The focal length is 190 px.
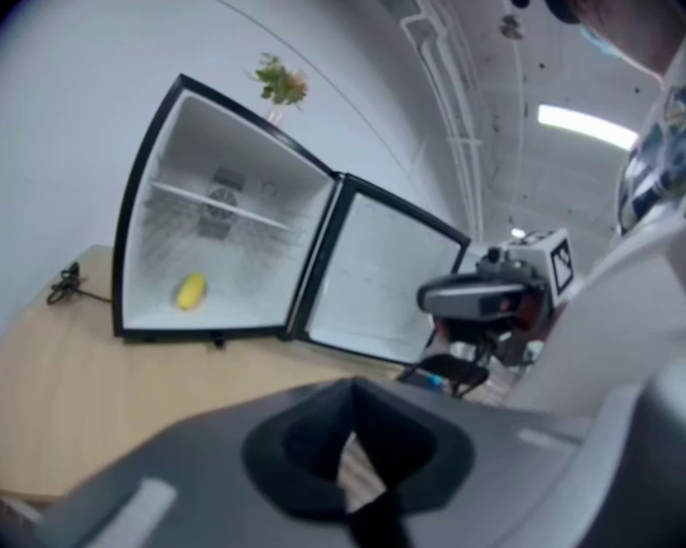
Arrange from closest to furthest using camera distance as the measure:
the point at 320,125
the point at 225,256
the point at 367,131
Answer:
1. the point at 225,256
2. the point at 320,125
3. the point at 367,131

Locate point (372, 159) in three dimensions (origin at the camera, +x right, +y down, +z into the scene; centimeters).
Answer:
(24.9, -101.4, 154.0)

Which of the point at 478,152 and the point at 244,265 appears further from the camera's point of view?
the point at 478,152

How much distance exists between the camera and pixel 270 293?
56.1cm

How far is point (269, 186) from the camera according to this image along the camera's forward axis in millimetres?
551

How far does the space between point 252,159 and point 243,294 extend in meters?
0.403

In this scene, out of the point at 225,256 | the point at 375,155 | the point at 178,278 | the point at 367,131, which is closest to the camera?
the point at 178,278

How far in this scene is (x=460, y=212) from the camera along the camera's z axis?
3.916m

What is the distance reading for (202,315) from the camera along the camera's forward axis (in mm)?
380

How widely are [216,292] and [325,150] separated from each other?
1169 mm

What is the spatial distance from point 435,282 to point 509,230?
5014 mm

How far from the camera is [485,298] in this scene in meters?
0.149

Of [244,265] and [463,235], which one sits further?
[244,265]

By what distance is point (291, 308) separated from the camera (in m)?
0.508

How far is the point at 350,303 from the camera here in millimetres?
501

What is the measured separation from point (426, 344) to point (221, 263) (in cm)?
65.2

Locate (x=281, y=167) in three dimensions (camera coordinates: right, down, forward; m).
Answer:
(-0.160, -0.277, 0.450)

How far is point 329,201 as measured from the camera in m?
0.466

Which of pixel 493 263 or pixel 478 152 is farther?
pixel 478 152

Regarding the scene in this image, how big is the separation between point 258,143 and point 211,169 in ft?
0.594

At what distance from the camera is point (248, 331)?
43.7cm

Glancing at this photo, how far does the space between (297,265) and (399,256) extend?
0.273 metres

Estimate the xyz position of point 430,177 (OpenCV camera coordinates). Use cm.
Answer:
(122.2, -138.8, 240.8)
